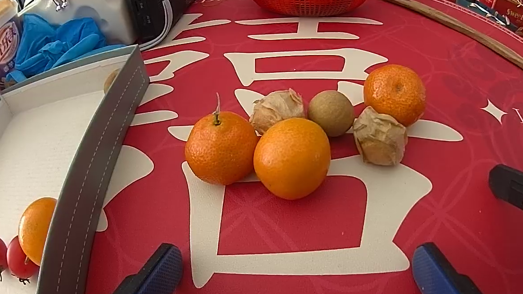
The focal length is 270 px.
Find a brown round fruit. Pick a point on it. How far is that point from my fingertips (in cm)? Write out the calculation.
Where the fingertips would meet: pixel (295, 240), depth ≈ 13.1 cm
Brown round fruit: pixel (331, 111), depth ≈ 13.5 cm
Forward = object depth - fingertip depth = 13.5 - 13.1 = 0.4 cm
Right of the fingertips ≈ 1.8 cm
Down from the fingertips ≈ -6.4 cm
Straight-line distance = √(forward² + right² + down²) = √(0.4² + 1.8² + (-6.4)²) = 6.7 cm
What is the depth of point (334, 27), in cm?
23.7
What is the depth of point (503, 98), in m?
0.184
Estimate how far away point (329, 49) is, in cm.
21.0
